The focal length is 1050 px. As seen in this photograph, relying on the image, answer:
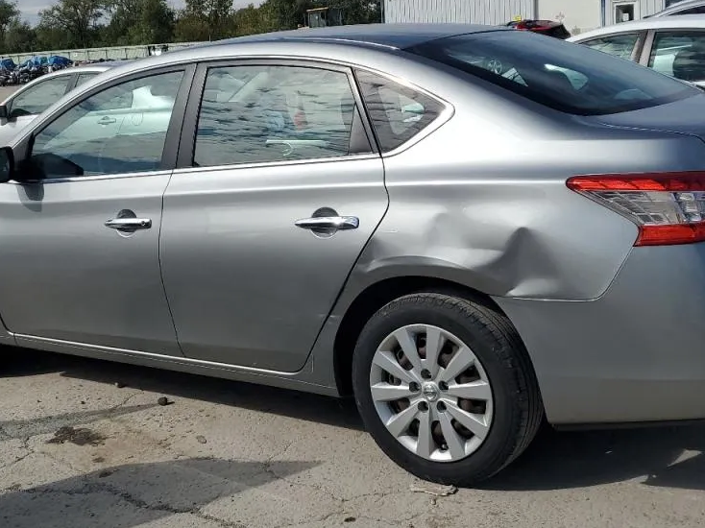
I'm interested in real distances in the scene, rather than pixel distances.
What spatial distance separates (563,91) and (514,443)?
4.40 ft

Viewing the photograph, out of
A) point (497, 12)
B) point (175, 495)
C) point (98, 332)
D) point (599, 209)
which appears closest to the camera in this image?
point (599, 209)

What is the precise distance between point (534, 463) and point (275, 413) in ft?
4.26

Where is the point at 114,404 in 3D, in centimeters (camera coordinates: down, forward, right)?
(69, 513, -116)

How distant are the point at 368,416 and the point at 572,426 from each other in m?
0.80

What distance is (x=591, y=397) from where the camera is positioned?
3581 mm

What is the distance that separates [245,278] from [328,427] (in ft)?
2.78

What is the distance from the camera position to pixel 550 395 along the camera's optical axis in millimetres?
3636

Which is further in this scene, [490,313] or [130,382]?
[130,382]

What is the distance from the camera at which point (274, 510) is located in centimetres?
392

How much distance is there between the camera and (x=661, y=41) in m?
7.76

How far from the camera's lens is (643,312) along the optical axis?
3.41m

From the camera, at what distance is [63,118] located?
505 centimetres

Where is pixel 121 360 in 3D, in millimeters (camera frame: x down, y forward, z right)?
(454, 4921, -1087)

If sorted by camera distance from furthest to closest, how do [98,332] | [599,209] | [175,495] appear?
[98,332] → [175,495] → [599,209]

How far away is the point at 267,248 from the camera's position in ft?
13.6

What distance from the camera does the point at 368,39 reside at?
14.0ft

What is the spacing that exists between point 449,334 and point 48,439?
6.75 ft

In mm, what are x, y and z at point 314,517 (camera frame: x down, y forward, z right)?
(925, 3837, -139)

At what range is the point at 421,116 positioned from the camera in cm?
390

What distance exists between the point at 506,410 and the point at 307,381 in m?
0.92

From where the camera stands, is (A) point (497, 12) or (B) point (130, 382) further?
(A) point (497, 12)

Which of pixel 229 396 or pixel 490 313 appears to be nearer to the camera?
pixel 490 313
